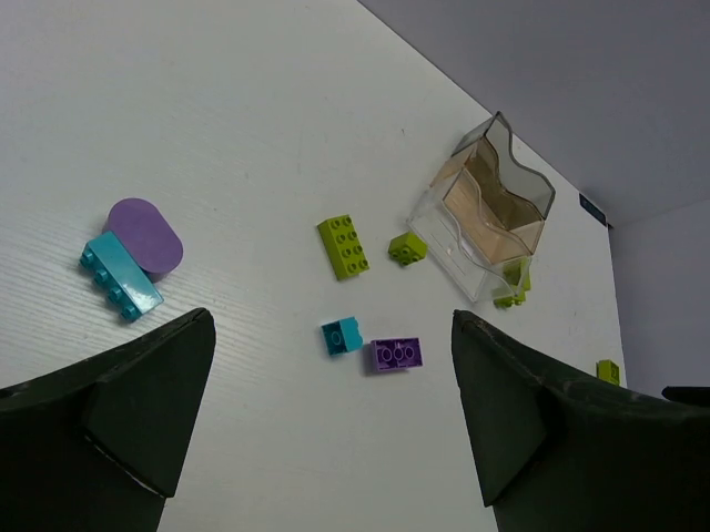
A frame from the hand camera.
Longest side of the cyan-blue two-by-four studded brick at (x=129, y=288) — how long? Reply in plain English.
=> It's about 6.2 centimetres long.
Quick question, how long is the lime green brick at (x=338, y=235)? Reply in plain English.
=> Somewhere around 6.3 centimetres.
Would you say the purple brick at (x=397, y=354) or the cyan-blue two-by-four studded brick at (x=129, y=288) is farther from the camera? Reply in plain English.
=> The farther one is the purple brick.
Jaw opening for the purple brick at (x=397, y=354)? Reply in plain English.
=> It measures about 3.0 centimetres.
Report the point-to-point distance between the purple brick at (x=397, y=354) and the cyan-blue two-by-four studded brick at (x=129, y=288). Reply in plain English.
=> My estimate is 26.9 centimetres.
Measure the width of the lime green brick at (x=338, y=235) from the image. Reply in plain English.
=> Something like 3.5 centimetres.
